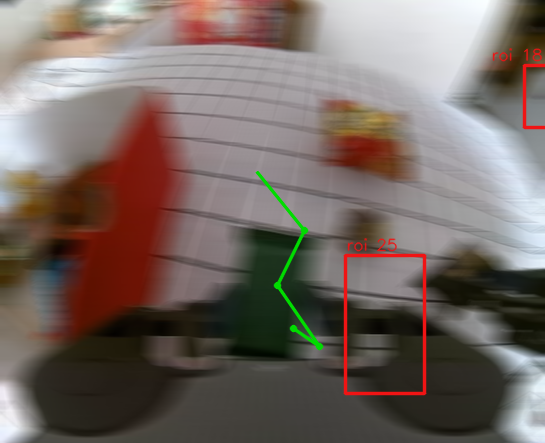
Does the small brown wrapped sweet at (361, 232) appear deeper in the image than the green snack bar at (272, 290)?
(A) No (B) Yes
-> B
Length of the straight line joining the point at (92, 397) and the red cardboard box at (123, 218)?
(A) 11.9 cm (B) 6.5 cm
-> A
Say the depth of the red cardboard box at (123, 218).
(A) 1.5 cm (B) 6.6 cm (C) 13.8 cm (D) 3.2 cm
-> C
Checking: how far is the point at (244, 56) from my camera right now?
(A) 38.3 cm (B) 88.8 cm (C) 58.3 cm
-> A
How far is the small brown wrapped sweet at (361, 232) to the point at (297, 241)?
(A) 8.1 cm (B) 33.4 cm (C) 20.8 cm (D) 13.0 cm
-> A
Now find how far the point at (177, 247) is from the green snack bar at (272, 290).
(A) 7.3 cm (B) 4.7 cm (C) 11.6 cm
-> C
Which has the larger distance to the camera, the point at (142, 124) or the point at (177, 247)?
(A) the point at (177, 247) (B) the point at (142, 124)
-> A
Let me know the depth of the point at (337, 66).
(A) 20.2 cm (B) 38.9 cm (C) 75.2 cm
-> B
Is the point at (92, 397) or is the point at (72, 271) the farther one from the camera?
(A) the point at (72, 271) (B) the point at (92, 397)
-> A
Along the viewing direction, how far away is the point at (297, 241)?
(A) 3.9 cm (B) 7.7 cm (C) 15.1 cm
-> C
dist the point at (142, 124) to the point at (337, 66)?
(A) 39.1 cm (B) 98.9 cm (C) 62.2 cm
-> A
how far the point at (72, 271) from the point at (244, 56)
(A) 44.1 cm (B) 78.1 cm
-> A
